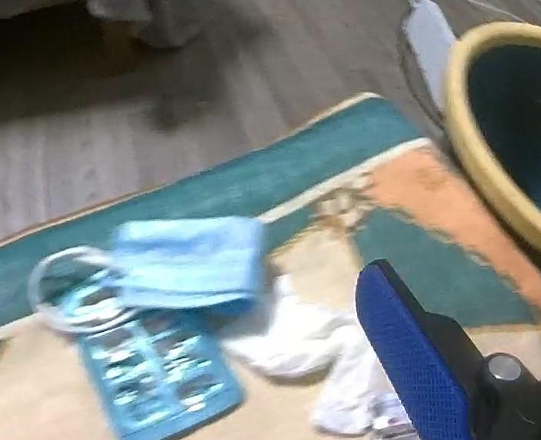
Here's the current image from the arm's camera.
### Estimate how far the blue blister pack at pixel x=161, y=376 lies from the light blue face mask at pixel x=188, y=260 in the physical scene. Round it.
0.06 metres.

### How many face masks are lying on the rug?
One

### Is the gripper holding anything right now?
No, nothing visible

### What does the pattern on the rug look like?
It has green, beige and orange areas separated by pale borders.

### Depth comparison between pixel x=321, y=288 and the blue blister pack at pixel x=161, y=376: which is farther?
Pixel x=321, y=288.

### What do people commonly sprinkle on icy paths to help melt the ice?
Salt

### What distance separates the rug at pixel x=33, y=418 from the camera? Round it.
0.22 metres.

### Estimate how far pixel x=500, y=41 lies from pixel x=336, y=11 in the physical scene. Round it.
0.50 metres.

